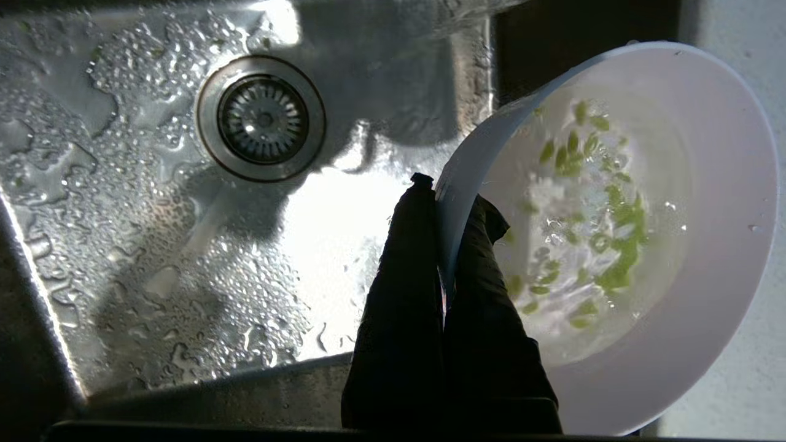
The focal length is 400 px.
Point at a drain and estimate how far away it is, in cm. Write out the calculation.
Location: (260, 111)
Endpoints: (197, 118), (324, 118)
Size in the image = 324 - 197 = 127 px
Real size ≈ 11.1 cm
Distance = focal length × real size / size in the image = 400 × 11.1 / 127 = 35.0 cm
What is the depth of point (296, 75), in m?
0.36
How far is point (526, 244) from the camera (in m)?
0.17
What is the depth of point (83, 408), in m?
0.41
